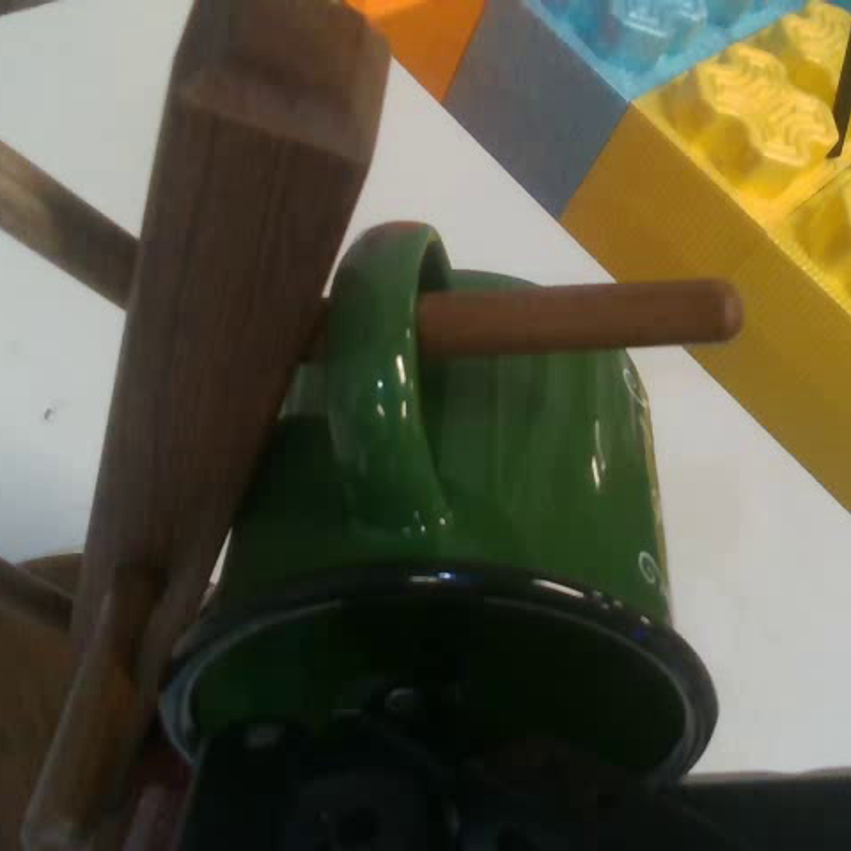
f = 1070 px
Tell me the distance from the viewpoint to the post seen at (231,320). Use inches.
5.5 inches
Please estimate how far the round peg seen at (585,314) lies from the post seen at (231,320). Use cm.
4.7 centimetres
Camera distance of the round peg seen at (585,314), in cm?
14.5 centimetres
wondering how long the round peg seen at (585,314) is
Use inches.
1.7 inches
